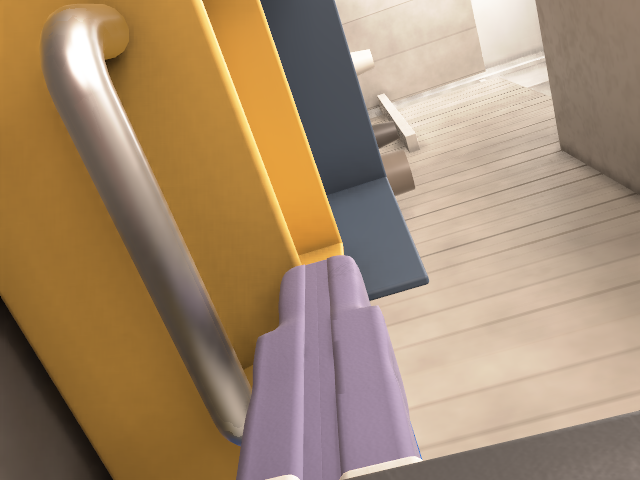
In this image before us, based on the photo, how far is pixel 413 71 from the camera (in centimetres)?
292.0

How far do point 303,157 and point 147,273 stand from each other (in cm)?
21.2

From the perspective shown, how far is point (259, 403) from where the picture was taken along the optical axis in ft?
0.331

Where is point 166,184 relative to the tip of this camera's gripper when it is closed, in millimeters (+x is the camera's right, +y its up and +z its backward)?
(-42, 29, 5)

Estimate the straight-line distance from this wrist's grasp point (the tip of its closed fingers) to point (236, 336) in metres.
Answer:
0.032

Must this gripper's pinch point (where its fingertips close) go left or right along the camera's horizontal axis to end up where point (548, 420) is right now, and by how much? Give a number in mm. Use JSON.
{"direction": "right", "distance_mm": 294}

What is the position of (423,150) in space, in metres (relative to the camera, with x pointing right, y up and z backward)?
(0.368, 0.319, -2.012)

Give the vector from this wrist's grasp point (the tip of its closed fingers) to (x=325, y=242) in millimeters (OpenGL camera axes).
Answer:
(2, 13, -193)

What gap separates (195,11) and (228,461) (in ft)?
0.441

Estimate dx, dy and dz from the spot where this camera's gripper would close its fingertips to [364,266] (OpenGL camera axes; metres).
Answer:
(0.025, -0.002, -0.187)

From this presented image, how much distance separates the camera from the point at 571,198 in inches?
50.77

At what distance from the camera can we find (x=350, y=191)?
479 millimetres

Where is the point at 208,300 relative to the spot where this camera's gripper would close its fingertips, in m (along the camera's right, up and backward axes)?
(-0.027, 0.000, 0.022)

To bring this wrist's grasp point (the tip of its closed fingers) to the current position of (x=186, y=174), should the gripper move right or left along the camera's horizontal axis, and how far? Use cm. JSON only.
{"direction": "left", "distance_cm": 3.6}

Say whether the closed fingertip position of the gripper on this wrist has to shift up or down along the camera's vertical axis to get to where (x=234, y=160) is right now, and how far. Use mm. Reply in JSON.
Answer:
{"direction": "up", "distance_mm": 34}

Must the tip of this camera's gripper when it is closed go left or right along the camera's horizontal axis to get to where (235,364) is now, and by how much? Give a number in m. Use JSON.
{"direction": "left", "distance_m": 0.022}

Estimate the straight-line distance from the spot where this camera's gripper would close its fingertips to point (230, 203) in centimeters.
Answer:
3.5

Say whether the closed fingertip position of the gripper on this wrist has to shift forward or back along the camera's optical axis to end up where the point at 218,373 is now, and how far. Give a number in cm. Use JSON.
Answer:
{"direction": "back", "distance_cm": 2.1}

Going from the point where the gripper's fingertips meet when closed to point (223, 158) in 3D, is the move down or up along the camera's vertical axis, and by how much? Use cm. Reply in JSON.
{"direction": "up", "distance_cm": 3.5}

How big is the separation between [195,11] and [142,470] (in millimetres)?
141
